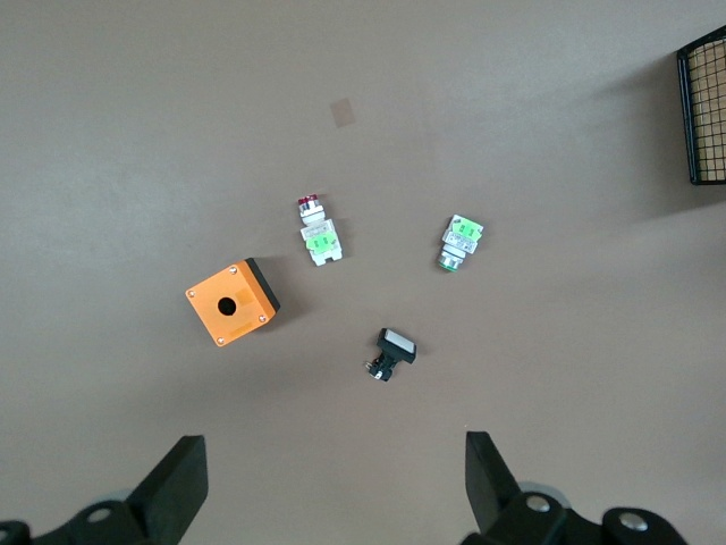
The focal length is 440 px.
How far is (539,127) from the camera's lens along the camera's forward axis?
51.7 cm

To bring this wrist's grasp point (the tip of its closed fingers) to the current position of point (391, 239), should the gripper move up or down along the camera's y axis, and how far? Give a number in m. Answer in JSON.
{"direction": "up", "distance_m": 0.110}

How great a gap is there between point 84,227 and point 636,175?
0.69 meters

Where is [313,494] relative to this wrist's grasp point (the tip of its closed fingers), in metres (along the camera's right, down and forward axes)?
(-0.064, 0.244, 0.453)

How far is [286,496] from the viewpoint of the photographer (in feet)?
2.03

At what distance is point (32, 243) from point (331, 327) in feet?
1.32

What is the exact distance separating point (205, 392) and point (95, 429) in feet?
0.56

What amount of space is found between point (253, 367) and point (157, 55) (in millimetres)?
400

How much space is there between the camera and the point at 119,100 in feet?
1.73

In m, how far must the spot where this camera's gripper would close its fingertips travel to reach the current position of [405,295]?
0.40

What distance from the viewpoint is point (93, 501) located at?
63.0 centimetres

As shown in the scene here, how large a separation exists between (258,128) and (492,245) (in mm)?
320

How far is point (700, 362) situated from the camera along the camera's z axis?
0.56m

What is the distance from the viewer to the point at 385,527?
62.3cm

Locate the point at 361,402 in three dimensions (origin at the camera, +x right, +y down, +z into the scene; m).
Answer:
(-0.007, 0.167, 0.589)

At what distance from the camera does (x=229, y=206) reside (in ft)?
1.79

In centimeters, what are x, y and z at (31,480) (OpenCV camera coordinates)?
(-48.1, 29.2, 62.6)

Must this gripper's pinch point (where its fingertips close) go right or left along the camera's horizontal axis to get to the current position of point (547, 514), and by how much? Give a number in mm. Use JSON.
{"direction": "right", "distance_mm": 52}

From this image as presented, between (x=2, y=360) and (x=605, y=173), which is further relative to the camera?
(x=2, y=360)

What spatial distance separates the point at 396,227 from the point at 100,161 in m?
0.38

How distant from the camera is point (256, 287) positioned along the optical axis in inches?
20.36

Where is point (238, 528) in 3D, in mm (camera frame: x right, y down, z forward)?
(-185, 363, 631)

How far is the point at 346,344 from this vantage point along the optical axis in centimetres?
57.4

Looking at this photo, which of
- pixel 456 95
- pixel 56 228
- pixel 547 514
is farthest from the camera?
pixel 56 228

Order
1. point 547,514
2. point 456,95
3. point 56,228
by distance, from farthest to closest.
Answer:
1. point 56,228
2. point 456,95
3. point 547,514

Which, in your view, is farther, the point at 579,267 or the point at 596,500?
the point at 596,500

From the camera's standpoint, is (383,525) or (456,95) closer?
(456,95)
